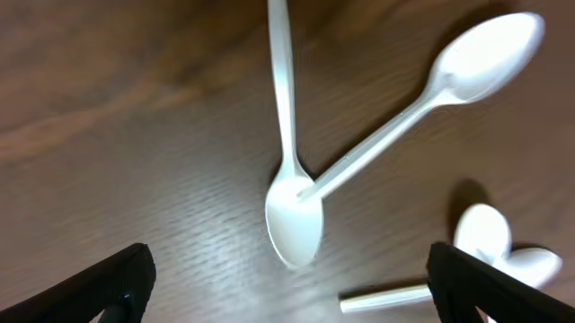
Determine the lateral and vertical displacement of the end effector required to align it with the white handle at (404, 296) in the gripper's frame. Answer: 0.09 m to the right / 0.11 m down
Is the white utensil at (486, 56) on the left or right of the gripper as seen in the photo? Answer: right
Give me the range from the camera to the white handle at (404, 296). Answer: approximately 0.21 m
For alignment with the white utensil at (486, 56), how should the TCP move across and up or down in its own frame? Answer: 0.12 m to the right / 0.06 m up
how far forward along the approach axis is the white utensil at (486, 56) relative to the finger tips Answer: approximately 0.11 m
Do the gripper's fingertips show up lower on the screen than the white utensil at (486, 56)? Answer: yes
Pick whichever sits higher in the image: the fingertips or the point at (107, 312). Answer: the fingertips
